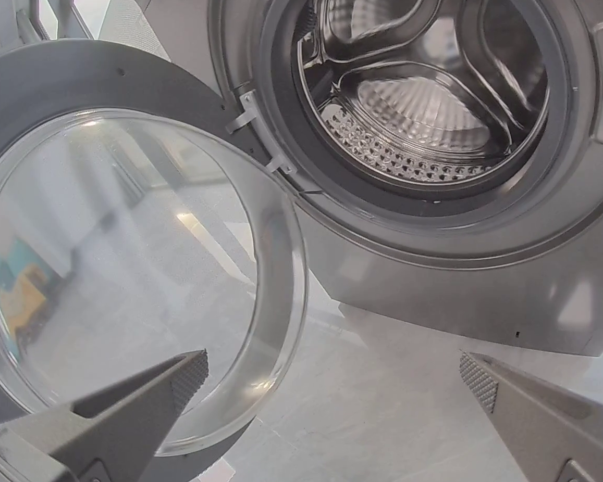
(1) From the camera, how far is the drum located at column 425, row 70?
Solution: It's roughly 0.404 m from the lens.
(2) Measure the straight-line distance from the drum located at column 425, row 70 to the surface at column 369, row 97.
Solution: Close to 0.141 m.
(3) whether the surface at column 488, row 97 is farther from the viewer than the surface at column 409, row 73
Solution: no
